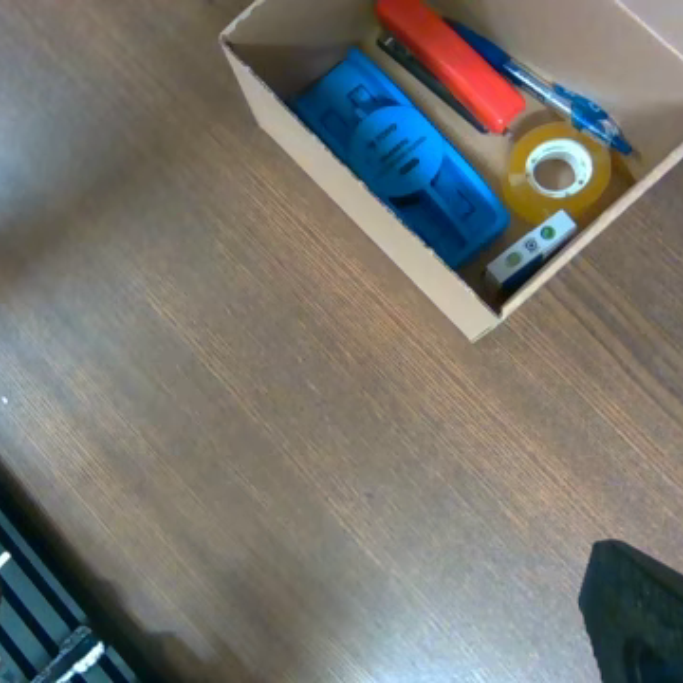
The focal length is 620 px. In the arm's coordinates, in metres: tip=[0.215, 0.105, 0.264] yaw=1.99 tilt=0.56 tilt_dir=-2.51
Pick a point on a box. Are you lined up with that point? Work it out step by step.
Box: at (674, 59)
Spot straight below the gripper: (355, 451)
Error right in the image ≈ 0.142 m
Error up in the image ≈ 0.176 m
Image right, in the arm's axes = (cos(yaw), sin(yaw)) = (cos(1.99), sin(1.99)) = (-0.407, 0.913)
Image up, in the arm's axes = (-sin(yaw), cos(yaw)) = (-0.913, -0.407)
Move = error right × image right + error up × image up = 0.142 × (-0.407, 0.913) + 0.176 × (-0.913, -0.407) = (-0.218, 0.058) m
Target = tip + move = (0.215, 0.105) + (-0.218, 0.058) = (-0.003, 0.163) m
Length of the move = √((-0.218)² + 0.058²) = 0.226 m
Lined up (within 0.02 m)? 0.226 ≥ 0.02, so no
